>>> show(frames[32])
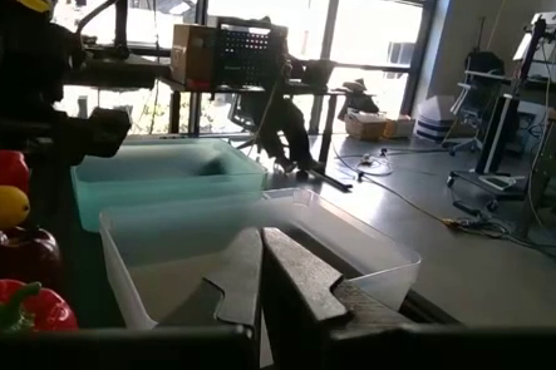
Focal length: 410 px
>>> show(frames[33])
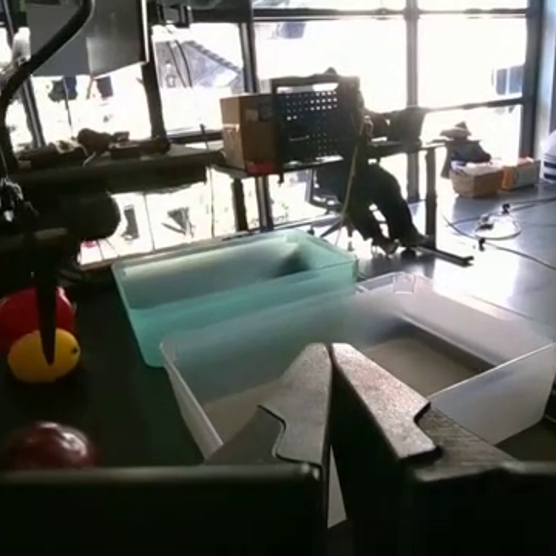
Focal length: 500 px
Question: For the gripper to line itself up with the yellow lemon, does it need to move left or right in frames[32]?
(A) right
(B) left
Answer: B

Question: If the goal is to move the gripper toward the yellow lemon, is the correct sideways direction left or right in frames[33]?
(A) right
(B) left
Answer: B

